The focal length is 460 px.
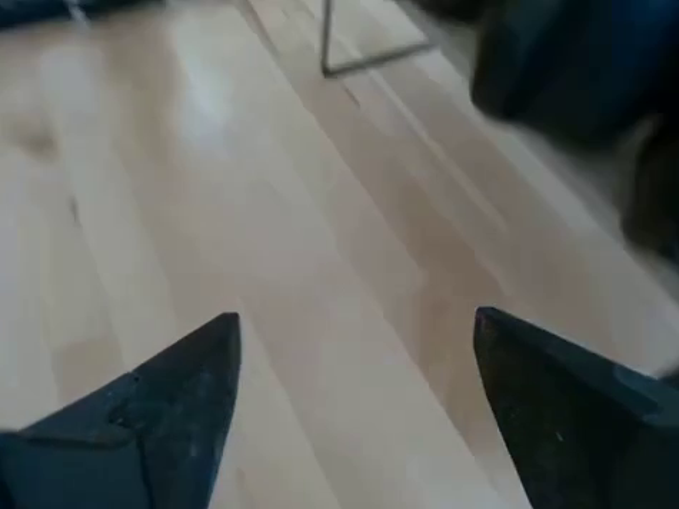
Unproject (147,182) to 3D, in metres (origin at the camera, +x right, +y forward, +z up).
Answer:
(-0.171, 0.406, 0.064)

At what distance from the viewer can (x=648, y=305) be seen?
1.240ft

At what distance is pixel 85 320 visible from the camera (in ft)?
1.098

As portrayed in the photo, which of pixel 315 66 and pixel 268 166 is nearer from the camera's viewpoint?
pixel 268 166

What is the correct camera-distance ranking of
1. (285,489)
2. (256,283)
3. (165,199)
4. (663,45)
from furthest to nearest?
(165,199) → (256,283) → (285,489) → (663,45)

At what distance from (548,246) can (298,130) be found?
0.249 m

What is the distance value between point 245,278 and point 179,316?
0.189 ft

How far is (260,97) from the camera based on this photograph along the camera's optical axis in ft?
1.545

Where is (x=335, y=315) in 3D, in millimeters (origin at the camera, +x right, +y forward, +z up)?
(-4, 354, -46)

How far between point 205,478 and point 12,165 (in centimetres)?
44.2

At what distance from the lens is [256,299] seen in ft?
1.165

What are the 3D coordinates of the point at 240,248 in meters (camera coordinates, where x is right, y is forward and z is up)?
(-0.081, 0.378, 0.005)

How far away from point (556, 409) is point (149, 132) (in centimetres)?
44.3

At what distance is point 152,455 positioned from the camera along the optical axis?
5.9 cm

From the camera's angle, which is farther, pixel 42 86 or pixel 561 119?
pixel 42 86

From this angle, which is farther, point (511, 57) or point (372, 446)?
point (372, 446)

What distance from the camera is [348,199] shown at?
41.1 cm

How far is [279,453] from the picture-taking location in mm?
299

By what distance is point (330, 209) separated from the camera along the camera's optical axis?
404mm

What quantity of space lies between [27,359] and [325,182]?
0.891ft

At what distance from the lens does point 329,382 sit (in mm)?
327

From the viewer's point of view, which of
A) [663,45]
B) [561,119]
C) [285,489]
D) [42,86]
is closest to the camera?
[663,45]

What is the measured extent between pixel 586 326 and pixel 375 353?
0.544 ft
